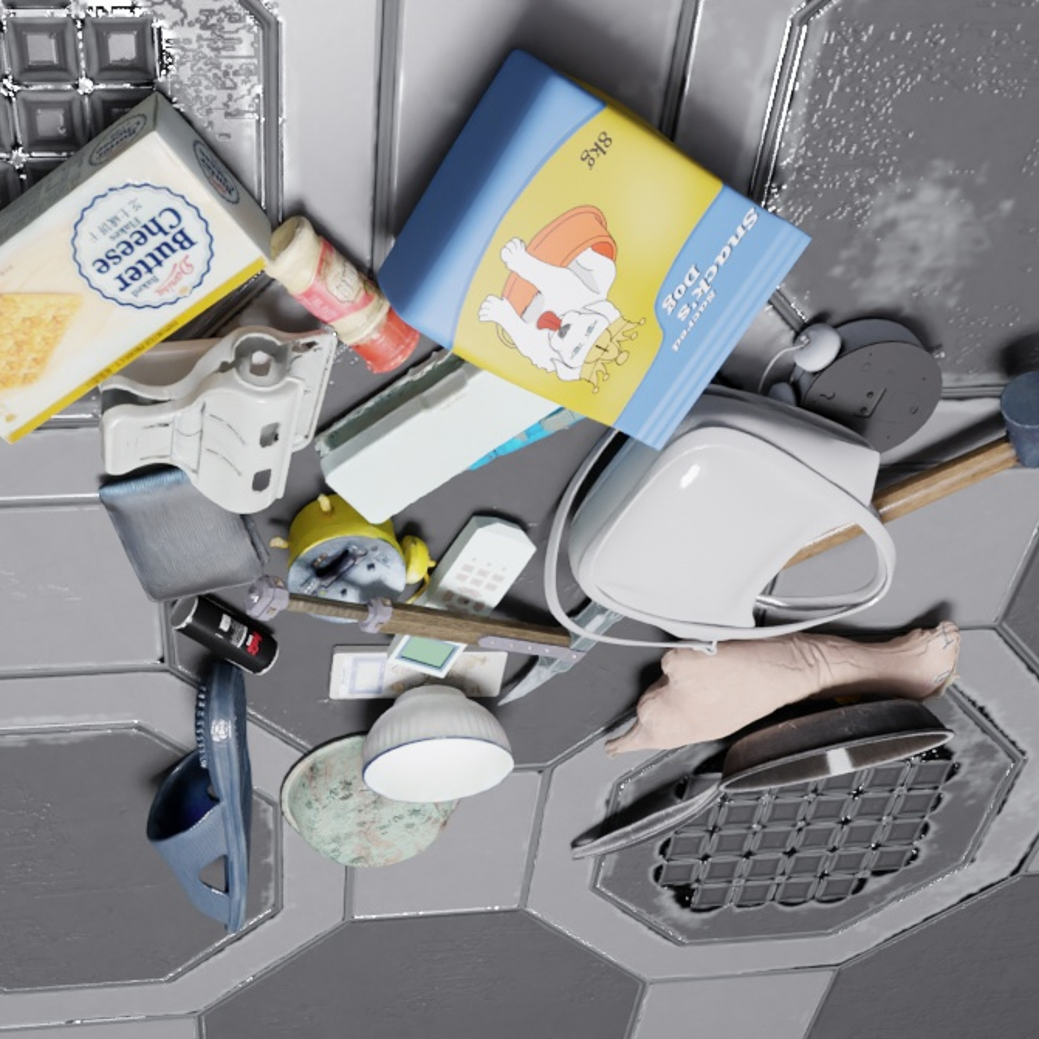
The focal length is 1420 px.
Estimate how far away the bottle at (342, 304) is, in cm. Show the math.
Edge pixels: (272, 232), (407, 360)
Actual size: about 11.2 cm
Size in the image = sqrt((407 - 272)^2 + (360 - 232)^2) = 186 px
Distance = focal length * actual size / size in the image = 1420 * 11.2 / 186 = 85.5 cm
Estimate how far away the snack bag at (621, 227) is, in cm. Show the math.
Edge pixels: (435, 172), (731, 352)
Actual size: about 19.8 cm
Size in the image = sqrt((731 - 435)^2 + (352 - 172)^2) = 346 px
Distance = focal length * actual size / size in the image = 1420 * 19.8 / 346 = 81.3 cm
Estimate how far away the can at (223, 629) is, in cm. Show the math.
Edge pixels: (174, 602), (276, 660)
Actual size: about 8.7 cm
Size in the image = sqrt((276 - 174)^2 + (660 - 602)^2) = 117 px
Distance = focal length * actual size / size in the image = 1420 * 8.7 / 117 = 105.6 cm
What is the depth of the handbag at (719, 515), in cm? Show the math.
Edge pixels: (545, 547), (896, 547)
Actual size: about 24.3 cm
Size in the image = 896 - 545 = 351 px
Distance = focal length * actual size / size in the image = 1420 * 24.3 / 351 = 98.3 cm
